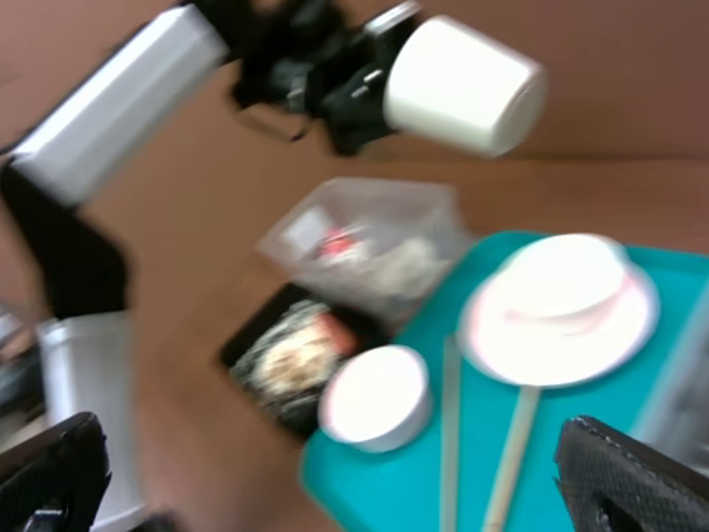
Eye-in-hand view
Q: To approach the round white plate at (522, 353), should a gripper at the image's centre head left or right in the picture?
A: right
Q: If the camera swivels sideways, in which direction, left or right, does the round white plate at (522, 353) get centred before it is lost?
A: right
